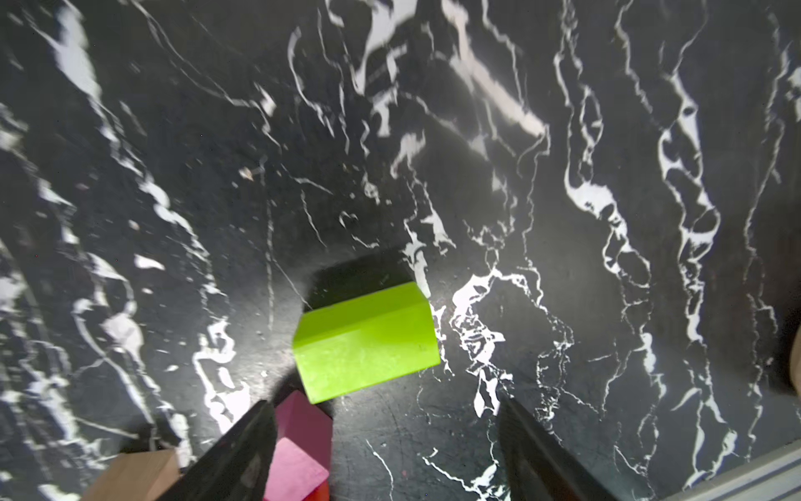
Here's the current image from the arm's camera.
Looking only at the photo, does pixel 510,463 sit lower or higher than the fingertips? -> lower
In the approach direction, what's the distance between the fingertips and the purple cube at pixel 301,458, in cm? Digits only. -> 1.3
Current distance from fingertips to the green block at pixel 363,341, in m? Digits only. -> 0.034
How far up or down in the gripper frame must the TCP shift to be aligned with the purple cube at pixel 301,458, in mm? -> 46 down
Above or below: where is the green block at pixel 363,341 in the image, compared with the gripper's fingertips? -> above
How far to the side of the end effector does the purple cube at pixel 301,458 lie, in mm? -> 45 left
